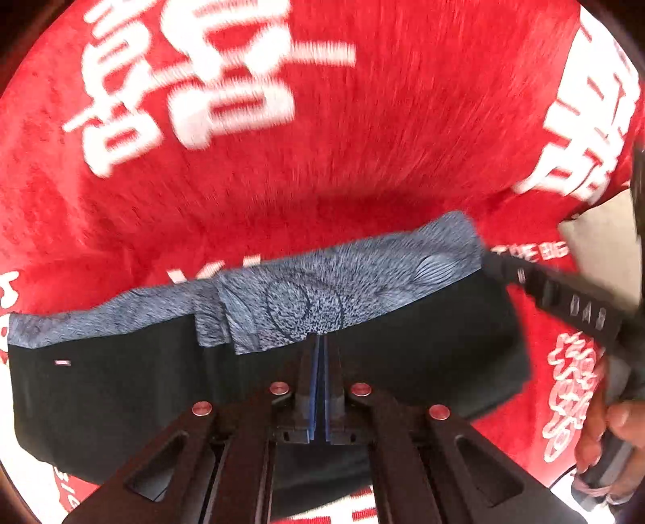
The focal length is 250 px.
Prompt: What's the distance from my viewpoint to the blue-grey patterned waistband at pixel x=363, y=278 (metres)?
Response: Approx. 0.170 m

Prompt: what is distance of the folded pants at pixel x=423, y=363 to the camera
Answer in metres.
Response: Approx. 0.153 m

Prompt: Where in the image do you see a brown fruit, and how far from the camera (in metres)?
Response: Not in view

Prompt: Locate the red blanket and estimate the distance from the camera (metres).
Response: x=363, y=141, 0.144 m

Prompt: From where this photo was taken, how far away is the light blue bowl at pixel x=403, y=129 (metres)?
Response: Light blue bowl not visible

